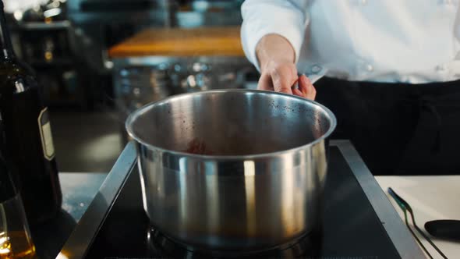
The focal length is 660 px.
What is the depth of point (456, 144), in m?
1.09
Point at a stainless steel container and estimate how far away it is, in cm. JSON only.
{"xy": [235, 169], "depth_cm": 63.3}
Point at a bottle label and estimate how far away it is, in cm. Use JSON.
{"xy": [46, 135], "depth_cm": 83.0}
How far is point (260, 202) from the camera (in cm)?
65.2
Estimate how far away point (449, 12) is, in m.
1.03
